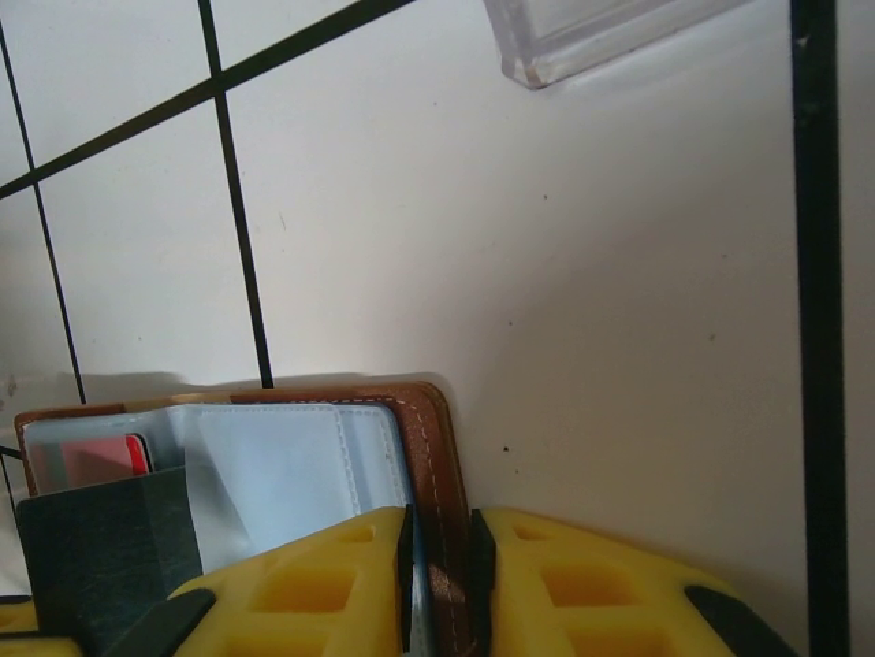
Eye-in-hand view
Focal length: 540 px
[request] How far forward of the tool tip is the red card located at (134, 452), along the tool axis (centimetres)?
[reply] approx. 3.9 centimetres
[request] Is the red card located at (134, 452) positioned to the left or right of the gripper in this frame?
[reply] left
